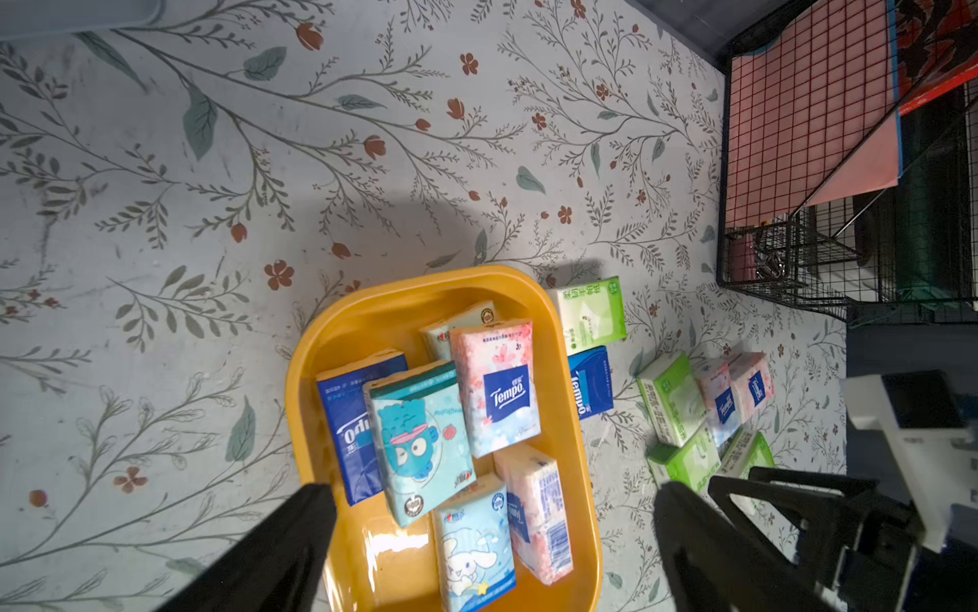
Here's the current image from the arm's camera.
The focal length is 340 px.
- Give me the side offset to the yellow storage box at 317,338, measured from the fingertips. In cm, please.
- About 8.3 cm to the left, I think.
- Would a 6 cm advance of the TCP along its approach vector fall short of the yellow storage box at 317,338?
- Yes
